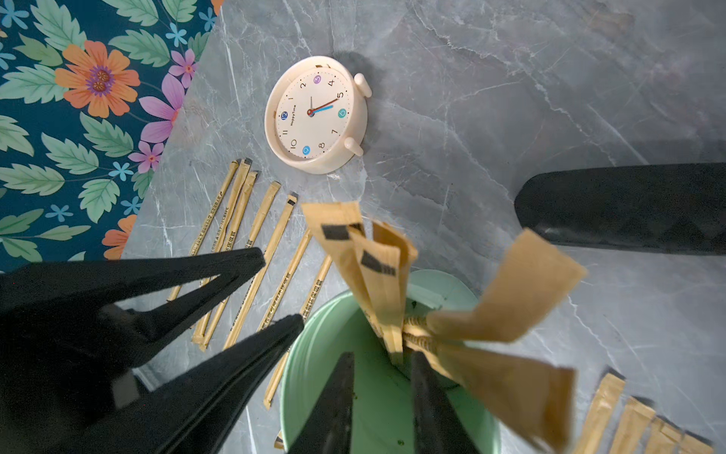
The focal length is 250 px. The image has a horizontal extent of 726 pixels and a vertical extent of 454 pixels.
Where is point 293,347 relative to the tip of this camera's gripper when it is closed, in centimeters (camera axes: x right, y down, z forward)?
(-4.2, 1.0, 3.5)

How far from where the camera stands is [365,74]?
0.32m

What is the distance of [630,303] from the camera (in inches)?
8.07

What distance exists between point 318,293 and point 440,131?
0.725ft

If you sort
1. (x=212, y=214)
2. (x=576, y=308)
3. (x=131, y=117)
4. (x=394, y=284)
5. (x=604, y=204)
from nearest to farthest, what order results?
(x=394, y=284) → (x=604, y=204) → (x=576, y=308) → (x=212, y=214) → (x=131, y=117)

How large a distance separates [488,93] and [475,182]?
0.289 feet

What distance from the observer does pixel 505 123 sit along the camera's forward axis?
9.96 inches

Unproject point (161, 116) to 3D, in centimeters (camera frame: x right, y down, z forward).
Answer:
(-40.6, -18.5, 48.3)

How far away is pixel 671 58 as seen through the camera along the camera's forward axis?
0.21 meters

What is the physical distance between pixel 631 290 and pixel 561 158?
115 millimetres

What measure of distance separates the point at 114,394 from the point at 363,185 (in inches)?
9.43

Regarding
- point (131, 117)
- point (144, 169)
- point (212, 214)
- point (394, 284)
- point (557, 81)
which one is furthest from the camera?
point (144, 169)

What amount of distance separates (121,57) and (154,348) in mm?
518

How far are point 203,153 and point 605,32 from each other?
1.694ft

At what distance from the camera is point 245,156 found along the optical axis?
14.55 inches

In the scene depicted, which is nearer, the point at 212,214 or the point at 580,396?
the point at 580,396

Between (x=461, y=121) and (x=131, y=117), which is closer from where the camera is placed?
(x=461, y=121)

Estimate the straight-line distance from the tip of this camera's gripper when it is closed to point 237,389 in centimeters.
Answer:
5.4

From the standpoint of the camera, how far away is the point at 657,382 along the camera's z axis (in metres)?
0.19

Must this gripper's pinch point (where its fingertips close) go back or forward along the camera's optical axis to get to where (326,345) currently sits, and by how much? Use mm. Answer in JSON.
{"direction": "forward", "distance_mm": 63}

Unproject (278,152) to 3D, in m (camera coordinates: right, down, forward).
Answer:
(-0.115, -0.077, 0.305)

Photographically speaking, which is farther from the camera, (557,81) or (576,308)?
(557,81)

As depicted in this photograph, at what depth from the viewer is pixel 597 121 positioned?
0.23 m

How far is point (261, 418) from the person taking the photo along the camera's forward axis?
31.1 cm

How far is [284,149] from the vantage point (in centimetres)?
31.1

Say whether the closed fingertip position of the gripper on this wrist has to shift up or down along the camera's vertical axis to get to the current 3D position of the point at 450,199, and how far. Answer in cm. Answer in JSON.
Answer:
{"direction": "up", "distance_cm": 7.1}

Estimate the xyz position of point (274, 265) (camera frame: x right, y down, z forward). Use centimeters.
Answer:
(-13.0, 5.4, 33.0)
